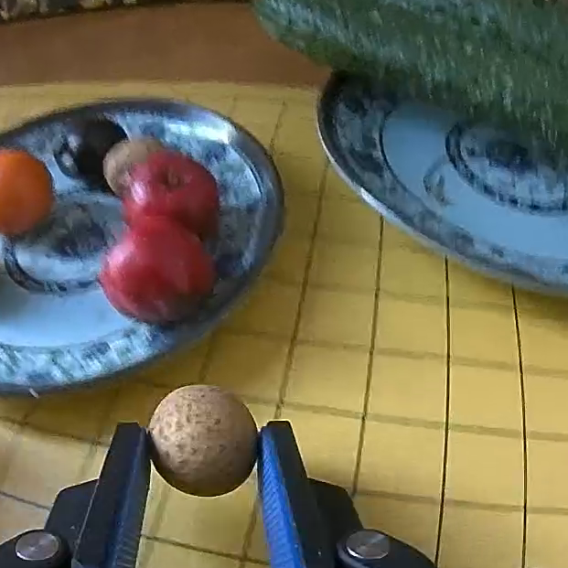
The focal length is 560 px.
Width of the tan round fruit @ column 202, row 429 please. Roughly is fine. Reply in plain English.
A grasp on the tan round fruit @ column 202, row 429 requires a jaw opening of about 2 centimeters.
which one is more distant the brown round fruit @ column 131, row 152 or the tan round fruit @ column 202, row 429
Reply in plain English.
Of the brown round fruit @ column 131, row 152 and the tan round fruit @ column 202, row 429, the one sitting further away is the brown round fruit.
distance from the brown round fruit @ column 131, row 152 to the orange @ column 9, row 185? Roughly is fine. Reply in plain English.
Taking depth into account, the brown round fruit @ column 131, row 152 and the orange @ column 9, row 185 are 4 centimeters apart.
